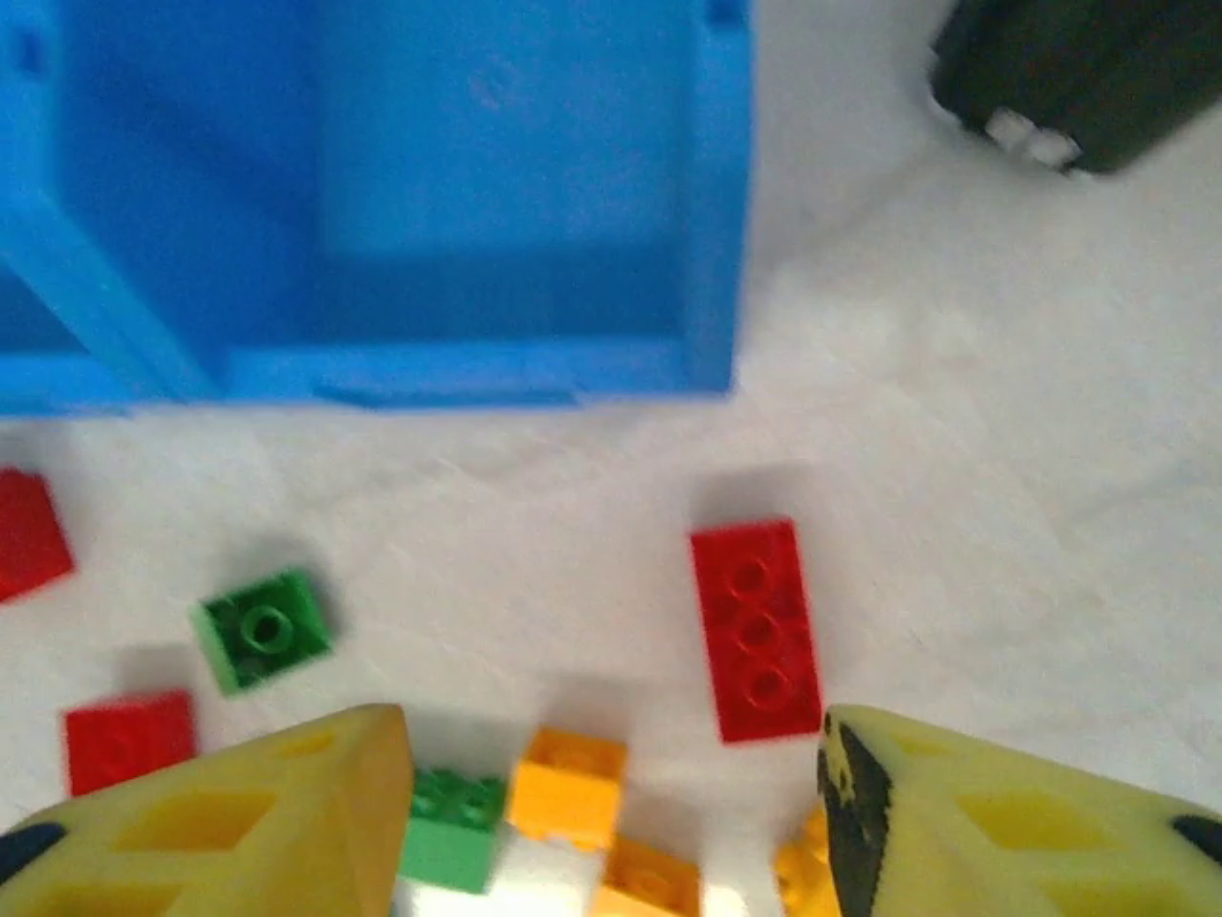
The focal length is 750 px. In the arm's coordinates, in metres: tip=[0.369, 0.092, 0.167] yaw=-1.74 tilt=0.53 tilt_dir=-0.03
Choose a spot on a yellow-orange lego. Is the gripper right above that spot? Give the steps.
Yellow-orange lego: at (566, 793)
Spot straight below the gripper: (649, 599)
Offset right in the image ≈ -0.024 m
Offset up in the image ≈ -0.053 m
Image right, in the arm's axes = (cos(yaw), sin(yaw)) = (cos(-1.74), sin(-1.74)) = (-0.168, -0.986)
Image up, in the arm's axes = (-sin(yaw), cos(yaw)) = (0.986, -0.168)
Move = offset right * image right + offset up * image up = -0.024 * (-0.168, -0.986) + (-0.053) * (0.986, -0.168) = (-0.048, 0.033) m
New position = tip + move = (0.369, 0.092) + (-0.048, 0.033) = (0.321, 0.125) m
Length of the move = sqrt((-0.048)^2 + 0.033^2) = 0.058 m
Lined up (within 0.02 m)? 0.058 >= 0.02, so no
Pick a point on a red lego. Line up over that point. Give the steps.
Red lego: at (749, 568)
Spot straight below the gripper: (649, 599)
Offset right in the image ≈ 0.031 m
Offset up in the image ≈ 0.011 m
Image right, in the arm's axes = (cos(yaw), sin(yaw)) = (cos(-1.74), sin(-1.74)) = (-0.168, -0.986)
Image up, in the arm's axes = (-sin(yaw), cos(yaw)) = (0.986, -0.168)
Move = offset right * image right + offset up * image up = 0.031 * (-0.168, -0.986) + 0.011 * (0.986, -0.168) = (0.006, -0.032) m
New position = tip + move = (0.369, 0.092) + (0.006, -0.032) = (0.375, 0.060) m
Length of the move = sqrt(0.006^2 + (-0.032)^2) = 0.033 m
Lined up already (within 0.02 m)? 0.033 >= 0.02, so no
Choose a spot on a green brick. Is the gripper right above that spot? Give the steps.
Green brick: at (264, 629)
Spot straight below the gripper: (649, 599)
Offset right in the image ≈ -0.124 m
Offset up in the image ≈ -0.008 m
Image right, in the arm's axes = (cos(yaw), sin(yaw)) = (cos(-1.74), sin(-1.74)) = (-0.168, -0.986)
Image up, in the arm's axes = (-sin(yaw), cos(yaw)) = (0.986, -0.168)
Move = offset right * image right + offset up * image up = -0.124 * (-0.168, -0.986) + (-0.008) * (0.986, -0.168) = (0.013, 0.124) m
New position = tip + move = (0.369, 0.092) + (0.013, 0.124) = (0.382, 0.216) m
Length of the move = sqrt(0.013^2 + 0.124^2) = 0.125 m
Lined up (within 0.02 m)? 0.125 >= 0.02, so no
